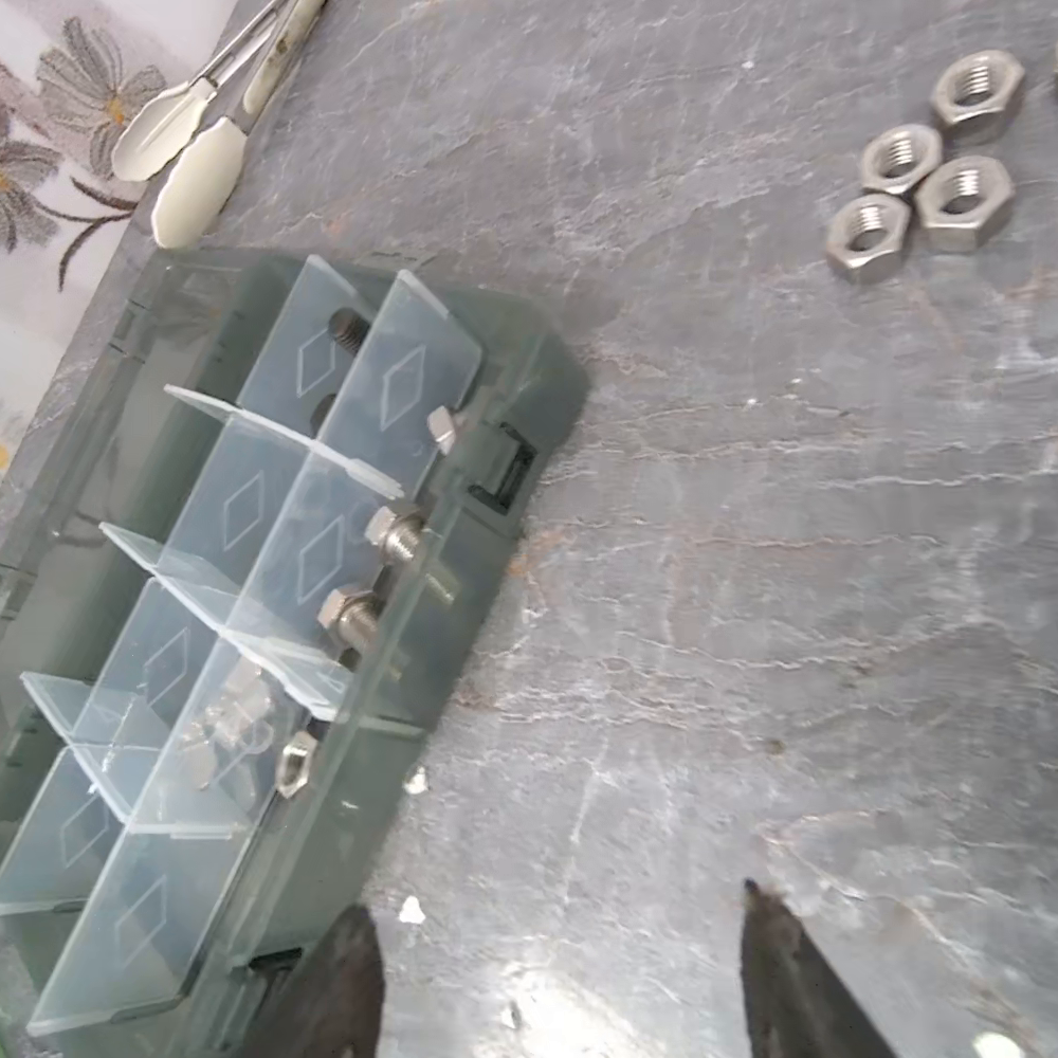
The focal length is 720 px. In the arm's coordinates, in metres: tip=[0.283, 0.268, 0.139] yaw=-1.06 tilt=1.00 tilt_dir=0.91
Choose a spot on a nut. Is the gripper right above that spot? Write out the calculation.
Nut: pixel (964, 195)
Where the gripper would land: (795, 909)
Gap right in the picture: about 0.082 m
Gap up in the picture: about 0.192 m
Picture right, in the arm's axes = (cos(yaw), sin(yaw)) = (cos(-1.06), sin(-1.06)) = (0.489, -0.872)
Picture up, in the arm's axes = (-sin(yaw), cos(yaw)) = (0.872, 0.489)
Move = gap right * picture right + gap up * picture up = 0.082 * (0.489, -0.872) + 0.192 * (0.872, 0.489) = (0.208, 0.022) m
Goal = tip + move = (0.283, 0.268) + (0.208, 0.022) = (0.491, 0.290) m
Distance to move = sqrt(0.208^2 + 0.022^2) = 0.209 m
Lined up (within 0.02 m)? 0.209 >= 0.02, so no
